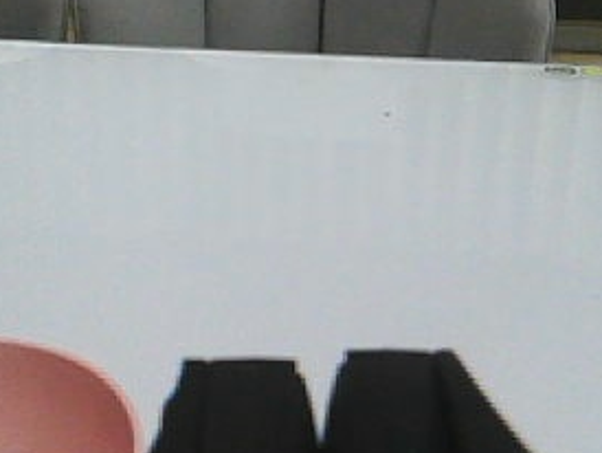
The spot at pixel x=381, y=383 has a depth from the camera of 119 millimetres.
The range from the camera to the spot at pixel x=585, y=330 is 511 millimetres.
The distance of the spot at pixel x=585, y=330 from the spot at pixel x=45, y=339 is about 248 millimetres.
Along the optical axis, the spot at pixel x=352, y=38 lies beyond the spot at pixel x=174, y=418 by 1036 millimetres.
